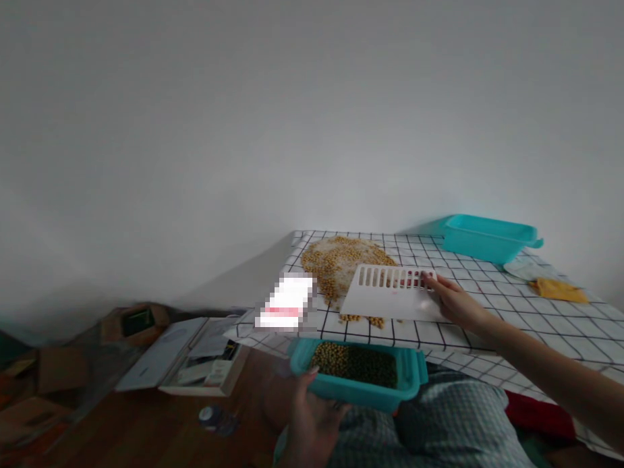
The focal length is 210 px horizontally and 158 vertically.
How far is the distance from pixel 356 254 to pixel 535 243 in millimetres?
407

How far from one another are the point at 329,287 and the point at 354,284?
0.264 ft

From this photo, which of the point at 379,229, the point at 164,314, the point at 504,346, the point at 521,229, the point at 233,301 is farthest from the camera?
the point at 164,314

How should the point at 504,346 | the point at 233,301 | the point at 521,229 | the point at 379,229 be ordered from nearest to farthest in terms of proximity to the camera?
the point at 504,346, the point at 521,229, the point at 379,229, the point at 233,301

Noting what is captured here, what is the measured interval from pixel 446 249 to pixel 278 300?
0.473m

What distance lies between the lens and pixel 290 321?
0.344 metres

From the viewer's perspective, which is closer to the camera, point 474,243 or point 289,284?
point 289,284

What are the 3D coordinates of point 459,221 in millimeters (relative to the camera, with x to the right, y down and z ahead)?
(401, -45, 538)

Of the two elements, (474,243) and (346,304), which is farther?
(474,243)

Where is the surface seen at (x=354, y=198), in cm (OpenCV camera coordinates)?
(14.0, -15.3, 68.9)

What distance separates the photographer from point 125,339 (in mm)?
1080

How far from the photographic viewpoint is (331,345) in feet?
1.432

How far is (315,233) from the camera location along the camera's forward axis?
2.285 feet

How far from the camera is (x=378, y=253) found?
1.806ft

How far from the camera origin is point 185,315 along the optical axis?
4.291 ft

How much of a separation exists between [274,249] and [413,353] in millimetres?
585

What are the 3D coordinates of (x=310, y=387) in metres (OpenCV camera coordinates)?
(-0.002, 0.328, 0.334)

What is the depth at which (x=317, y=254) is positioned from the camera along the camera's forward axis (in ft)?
1.799

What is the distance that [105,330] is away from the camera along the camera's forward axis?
1133mm

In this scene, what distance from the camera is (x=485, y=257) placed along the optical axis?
0.489 metres

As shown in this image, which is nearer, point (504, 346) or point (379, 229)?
point (504, 346)

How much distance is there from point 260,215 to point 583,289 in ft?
2.848

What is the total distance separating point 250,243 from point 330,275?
46.0cm
